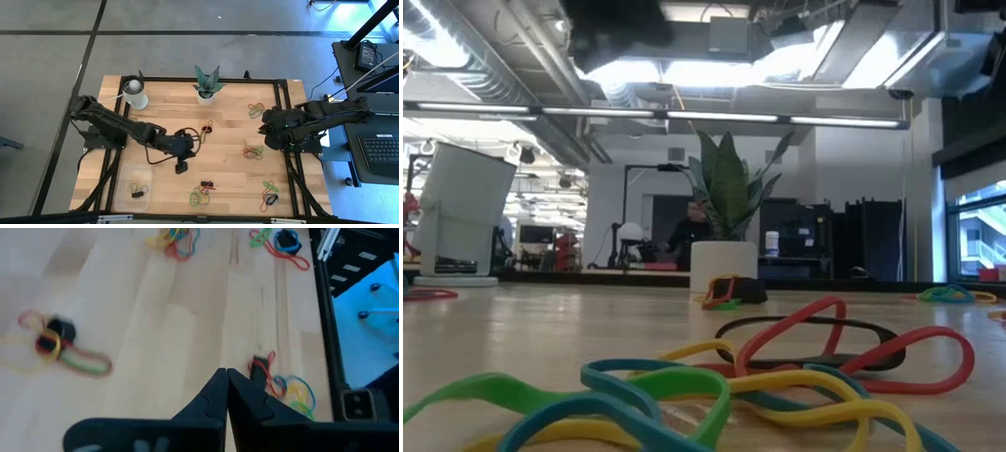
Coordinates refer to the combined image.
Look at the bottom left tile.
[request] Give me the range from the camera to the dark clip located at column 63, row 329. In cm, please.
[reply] ~25.1 centimeters.
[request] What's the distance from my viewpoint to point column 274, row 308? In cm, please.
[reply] ~36.3 centimeters.
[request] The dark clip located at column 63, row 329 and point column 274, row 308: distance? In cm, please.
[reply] ~32.8 centimeters.
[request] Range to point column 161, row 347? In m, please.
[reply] ~0.291 meters.
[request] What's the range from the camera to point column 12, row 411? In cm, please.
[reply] ~22.5 centimeters.
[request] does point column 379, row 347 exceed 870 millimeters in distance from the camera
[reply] Yes.
